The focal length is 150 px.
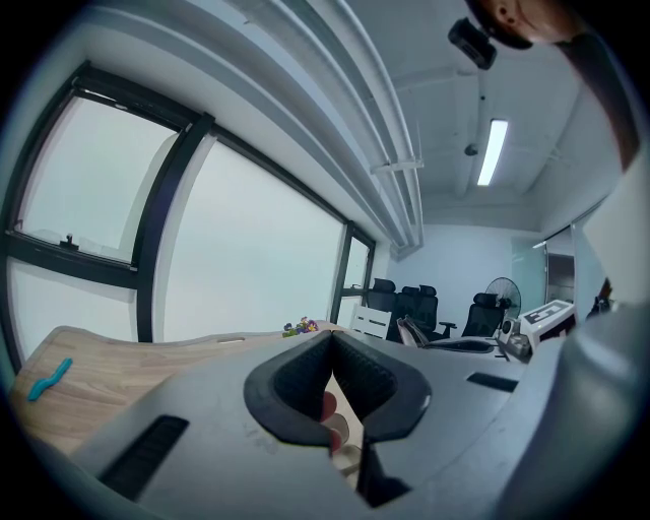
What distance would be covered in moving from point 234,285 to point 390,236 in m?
2.313

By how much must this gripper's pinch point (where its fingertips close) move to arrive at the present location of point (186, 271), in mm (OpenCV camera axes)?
(-779, 21, 554)

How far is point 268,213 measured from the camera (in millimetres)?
1049

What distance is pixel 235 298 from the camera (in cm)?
90.7

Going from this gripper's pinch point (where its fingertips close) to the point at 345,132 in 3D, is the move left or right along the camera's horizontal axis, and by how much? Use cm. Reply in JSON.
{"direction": "right", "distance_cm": 11.7}

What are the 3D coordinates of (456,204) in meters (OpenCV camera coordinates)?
(2.818, -1.170, 2.660)

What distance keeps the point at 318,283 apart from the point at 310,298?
0.568 ft

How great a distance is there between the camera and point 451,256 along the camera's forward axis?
8.463ft

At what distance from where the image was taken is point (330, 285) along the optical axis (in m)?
1.761

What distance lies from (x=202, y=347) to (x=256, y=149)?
111.4 cm

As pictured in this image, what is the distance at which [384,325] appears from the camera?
4.065ft

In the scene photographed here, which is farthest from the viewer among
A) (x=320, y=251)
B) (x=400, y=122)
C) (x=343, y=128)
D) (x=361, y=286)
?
(x=361, y=286)

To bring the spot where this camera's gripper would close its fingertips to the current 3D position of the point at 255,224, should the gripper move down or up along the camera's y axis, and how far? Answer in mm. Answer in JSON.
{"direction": "up", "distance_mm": 281}

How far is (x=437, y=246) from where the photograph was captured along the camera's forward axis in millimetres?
2777

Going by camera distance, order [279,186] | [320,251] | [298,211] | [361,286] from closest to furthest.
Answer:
[279,186] < [298,211] < [320,251] < [361,286]

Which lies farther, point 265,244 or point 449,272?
point 449,272

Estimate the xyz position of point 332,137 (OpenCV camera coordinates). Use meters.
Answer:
(0.038, -0.858, 0.924)

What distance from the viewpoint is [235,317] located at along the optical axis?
0.908 metres

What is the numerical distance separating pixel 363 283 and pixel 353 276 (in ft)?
1.186

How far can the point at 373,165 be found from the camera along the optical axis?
3.520ft

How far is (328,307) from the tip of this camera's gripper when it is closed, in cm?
171.7

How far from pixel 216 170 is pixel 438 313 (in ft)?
12.133

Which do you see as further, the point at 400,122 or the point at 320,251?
the point at 320,251

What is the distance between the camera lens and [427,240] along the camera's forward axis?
2.920m

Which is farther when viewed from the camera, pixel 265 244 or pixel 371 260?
pixel 371 260

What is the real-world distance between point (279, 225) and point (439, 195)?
3618 millimetres

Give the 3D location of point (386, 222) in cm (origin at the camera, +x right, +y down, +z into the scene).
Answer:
(88.3, -52.7, 217.3)
